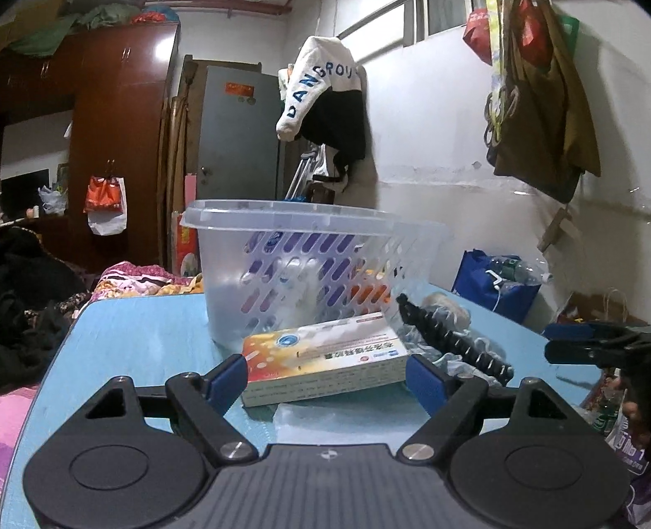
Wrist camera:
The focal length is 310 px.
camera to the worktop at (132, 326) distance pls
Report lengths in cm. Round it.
29 centimeters
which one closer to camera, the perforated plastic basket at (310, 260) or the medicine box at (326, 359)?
The medicine box
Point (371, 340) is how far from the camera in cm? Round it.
23 centimeters
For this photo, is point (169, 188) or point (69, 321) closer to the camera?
Point (69, 321)
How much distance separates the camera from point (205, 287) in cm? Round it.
26 centimeters
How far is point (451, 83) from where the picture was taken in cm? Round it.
97 centimeters
